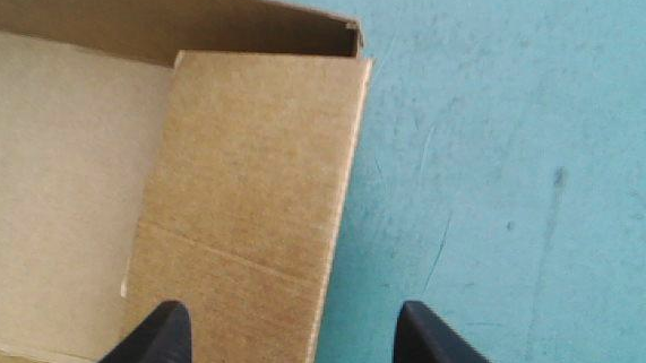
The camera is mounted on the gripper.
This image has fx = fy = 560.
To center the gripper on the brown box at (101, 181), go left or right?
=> The side of the gripper that the brown box is on is the left.
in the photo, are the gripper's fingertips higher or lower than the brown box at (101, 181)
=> In the photo, the gripper's fingertips appear lower than the brown box at (101, 181).
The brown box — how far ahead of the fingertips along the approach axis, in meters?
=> Only counting the approach direction, the brown box is forward of the fingertip plane by 0.195m.
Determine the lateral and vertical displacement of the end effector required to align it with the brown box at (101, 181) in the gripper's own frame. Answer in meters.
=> To center the brown box at (101, 181) on the tool axis, the gripper moves 0.104m left and 0.032m down.
